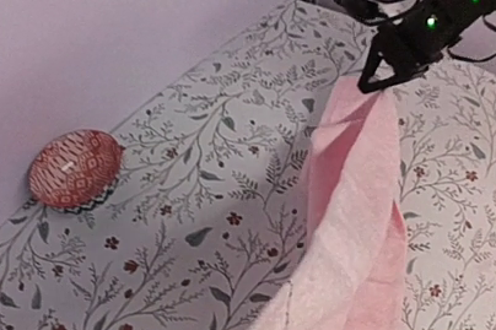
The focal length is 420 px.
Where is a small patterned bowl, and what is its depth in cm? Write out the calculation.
Position in the image: (75, 171)
Edges: (32, 194), (118, 144)
Apparent span = sqrt((118 - 32)^2 + (194 - 144)^2) = 99 px
True span: about 11.9 cm
Distance = focal length * true span / apparent span = 420 * 11.9 / 99 = 50.5 cm
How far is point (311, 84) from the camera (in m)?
0.61
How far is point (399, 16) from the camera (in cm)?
40.9
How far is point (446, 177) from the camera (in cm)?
47.7
